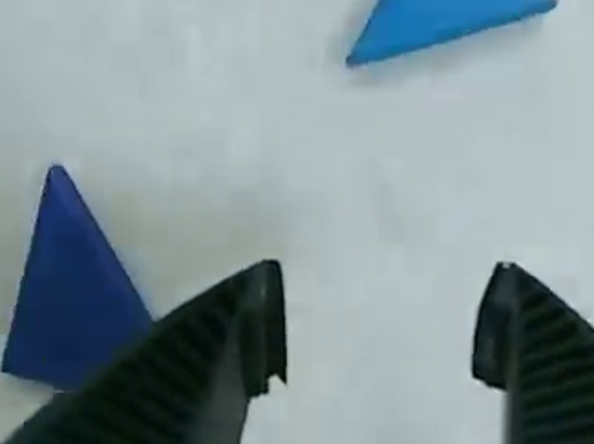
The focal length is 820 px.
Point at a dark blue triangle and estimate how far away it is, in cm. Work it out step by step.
Pixel: (79, 304)
Endpoints: (24, 269), (139, 296)
Size in pixels = √((139 - 24)² + (296 - 269)²) = 118 px
Real size ≈ 2.7 cm
Distance = focal length · real size / size in pixels = 820 · 2.7 / 118 = 18.8 cm
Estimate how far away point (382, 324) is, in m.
0.187
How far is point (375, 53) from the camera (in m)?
0.180
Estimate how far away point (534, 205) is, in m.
0.183
